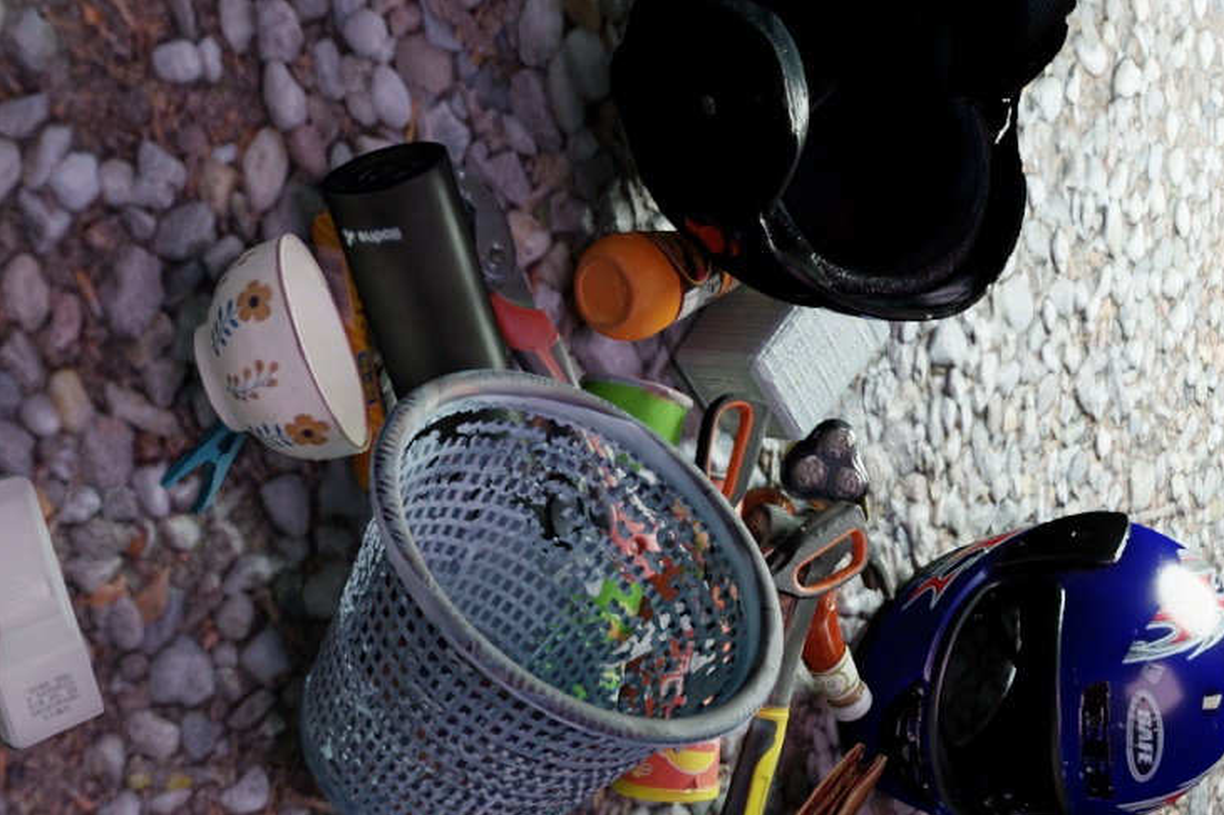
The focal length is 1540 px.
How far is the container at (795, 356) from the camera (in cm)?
103.3
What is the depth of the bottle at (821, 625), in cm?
110.8
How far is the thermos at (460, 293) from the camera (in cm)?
83.9
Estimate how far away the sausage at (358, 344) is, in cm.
83.5
